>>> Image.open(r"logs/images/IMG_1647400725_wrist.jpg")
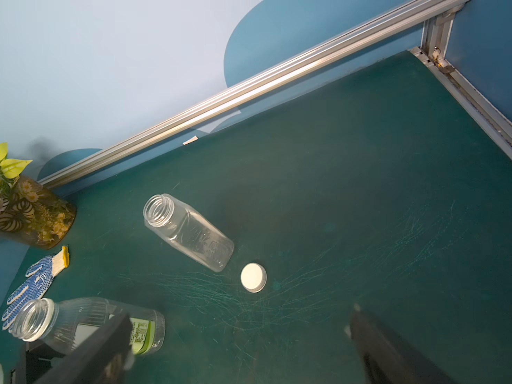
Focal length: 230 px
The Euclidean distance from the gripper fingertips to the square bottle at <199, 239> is two hundred fifty millimetres.
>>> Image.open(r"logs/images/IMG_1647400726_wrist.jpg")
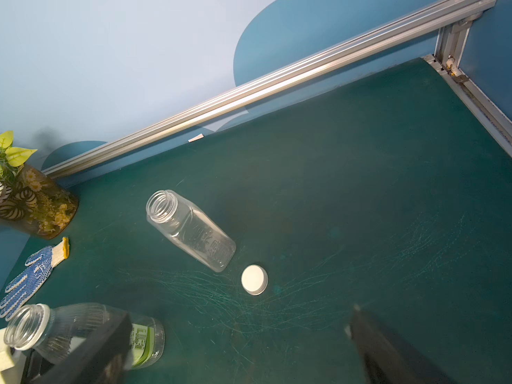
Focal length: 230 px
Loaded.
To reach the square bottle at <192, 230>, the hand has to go left.
